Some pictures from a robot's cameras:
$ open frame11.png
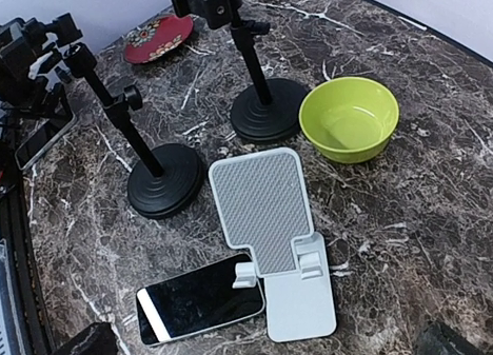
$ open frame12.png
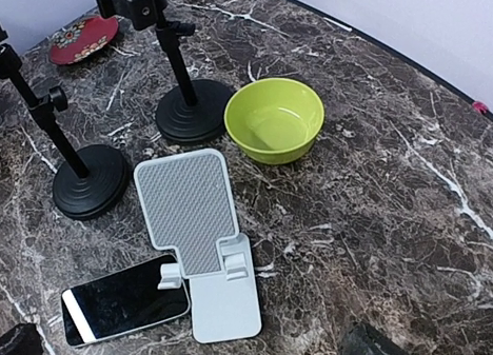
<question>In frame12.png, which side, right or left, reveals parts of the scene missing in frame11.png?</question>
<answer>right</answer>
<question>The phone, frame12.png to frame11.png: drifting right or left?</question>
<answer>right</answer>
